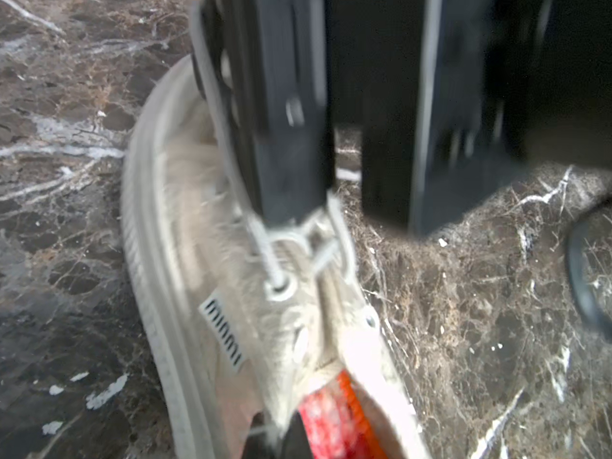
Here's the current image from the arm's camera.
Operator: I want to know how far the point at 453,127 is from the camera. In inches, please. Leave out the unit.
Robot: 2.5
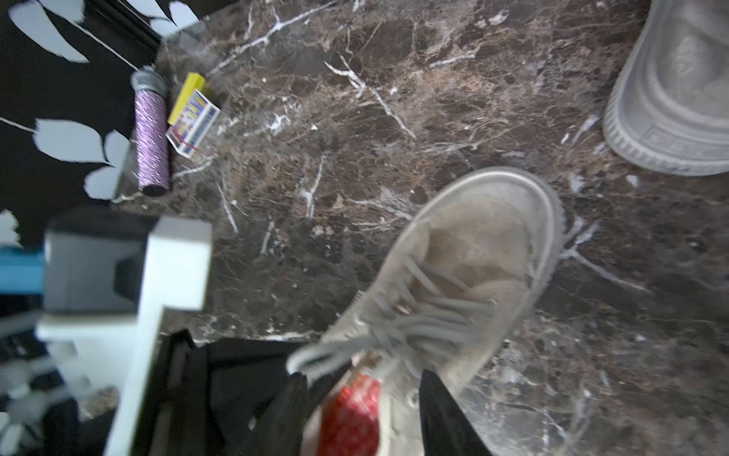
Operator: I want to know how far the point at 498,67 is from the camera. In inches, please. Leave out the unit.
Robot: 9.0
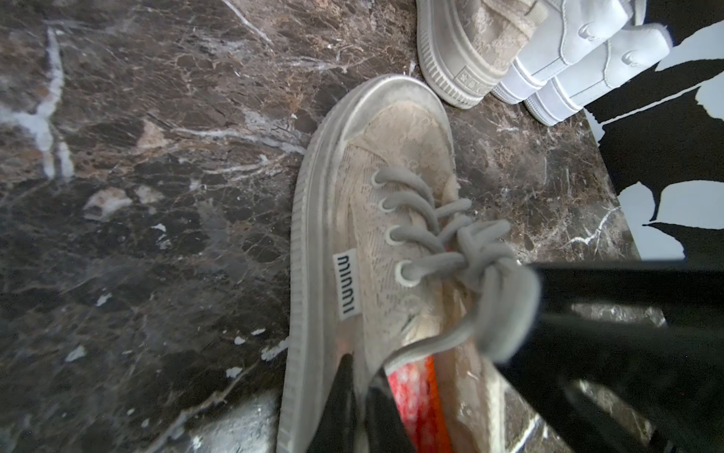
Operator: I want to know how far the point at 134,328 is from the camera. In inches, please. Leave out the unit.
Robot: 4.3
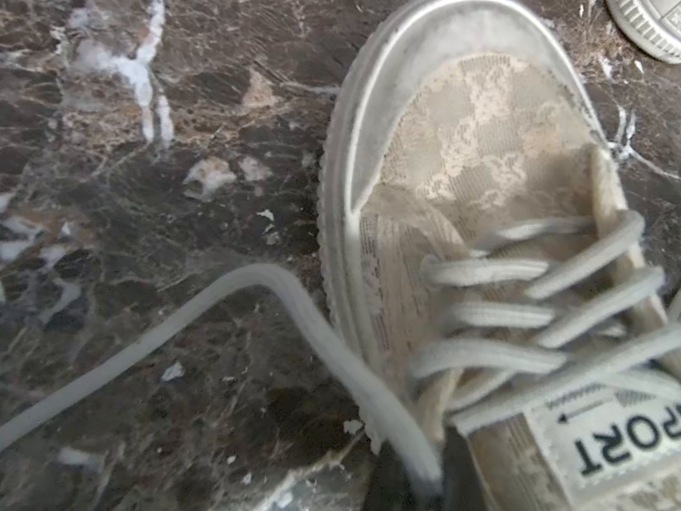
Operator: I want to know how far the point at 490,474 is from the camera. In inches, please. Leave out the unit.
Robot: 3.6
